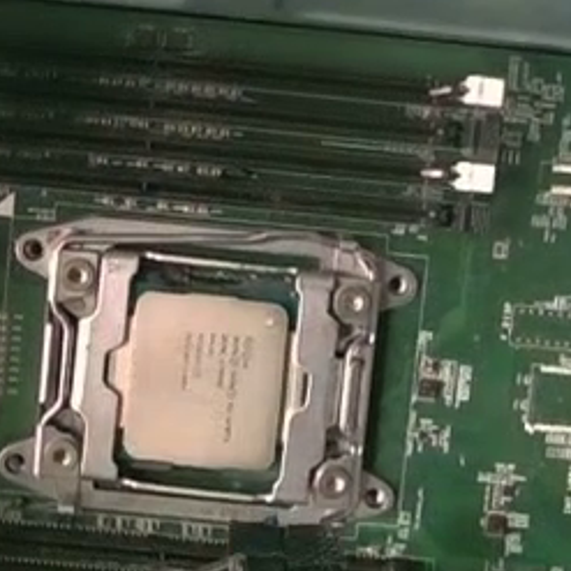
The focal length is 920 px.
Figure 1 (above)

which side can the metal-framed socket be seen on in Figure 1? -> Left.
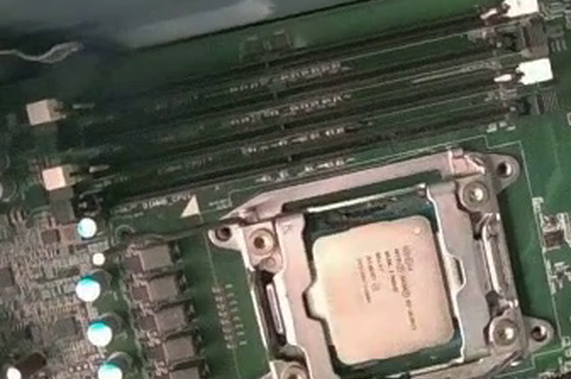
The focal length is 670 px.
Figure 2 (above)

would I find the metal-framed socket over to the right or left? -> Right.
